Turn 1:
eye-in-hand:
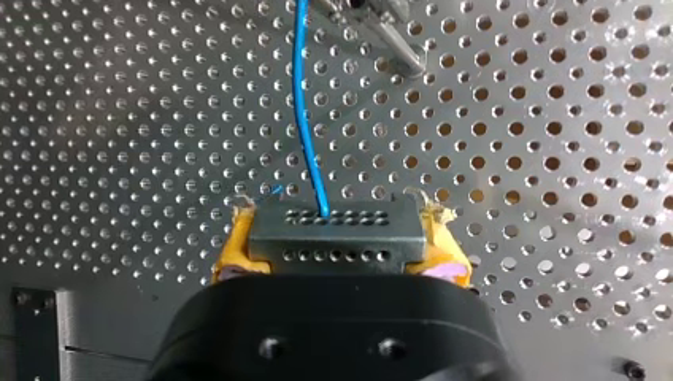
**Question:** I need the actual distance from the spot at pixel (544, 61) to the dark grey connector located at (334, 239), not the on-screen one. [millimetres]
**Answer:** approximately 212 millimetres

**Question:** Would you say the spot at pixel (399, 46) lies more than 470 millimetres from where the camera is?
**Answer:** no

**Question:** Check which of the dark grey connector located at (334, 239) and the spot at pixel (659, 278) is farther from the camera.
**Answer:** the spot at pixel (659, 278)

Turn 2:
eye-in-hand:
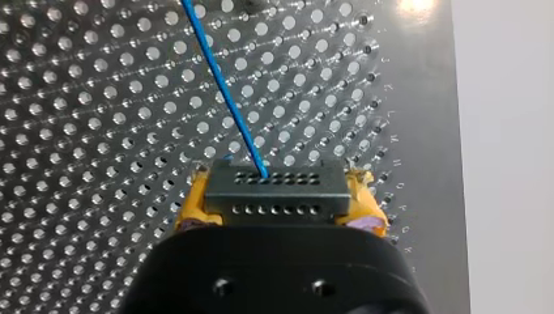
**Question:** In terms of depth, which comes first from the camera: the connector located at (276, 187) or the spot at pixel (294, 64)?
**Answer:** the connector located at (276, 187)

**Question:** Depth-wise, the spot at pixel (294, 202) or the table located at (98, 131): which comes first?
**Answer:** the spot at pixel (294, 202)

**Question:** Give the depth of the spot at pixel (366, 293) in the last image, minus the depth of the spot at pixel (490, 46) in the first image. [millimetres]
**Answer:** -203 millimetres

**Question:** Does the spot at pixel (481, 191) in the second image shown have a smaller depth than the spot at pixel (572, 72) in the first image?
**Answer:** no

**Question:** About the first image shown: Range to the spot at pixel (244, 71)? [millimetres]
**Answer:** approximately 325 millimetres

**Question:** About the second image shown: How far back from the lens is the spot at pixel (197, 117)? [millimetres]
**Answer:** approximately 299 millimetres

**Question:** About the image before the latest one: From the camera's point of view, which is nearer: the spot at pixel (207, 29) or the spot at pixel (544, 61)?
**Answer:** the spot at pixel (544, 61)

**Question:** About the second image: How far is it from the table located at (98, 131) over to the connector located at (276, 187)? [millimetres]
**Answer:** approximately 230 millimetres

